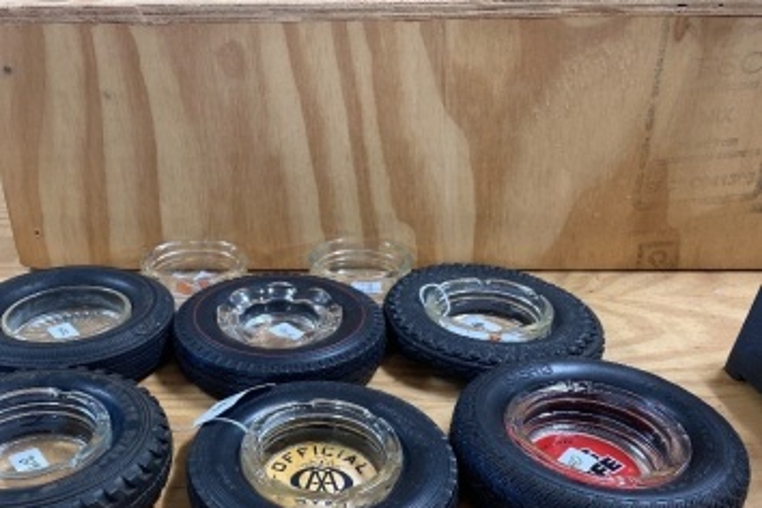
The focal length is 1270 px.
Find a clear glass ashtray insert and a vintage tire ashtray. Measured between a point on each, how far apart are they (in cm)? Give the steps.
Clear glass ashtray insert: pixel (599, 435), depth ≈ 69.5 cm
Vintage tire ashtray: pixel (599, 461), depth ≈ 66.9 cm
Difference in the image plane ≈ 1.4 cm
Depth difference = 69.5 - 66.9 = 2.6 cm
Distance = sqrt(difference in the image plane^2 + depth difference^2) = sqrt(1.4^2 + 2.6^2) = 3.0 cm
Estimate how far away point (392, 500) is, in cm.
61.7
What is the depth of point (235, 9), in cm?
77.9
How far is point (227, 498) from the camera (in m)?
0.621
